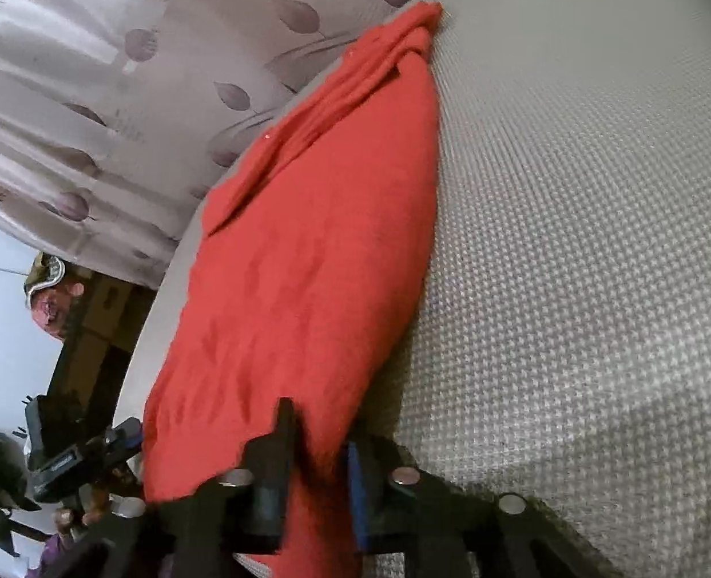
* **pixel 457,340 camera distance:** 119 mm
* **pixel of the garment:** 317,250
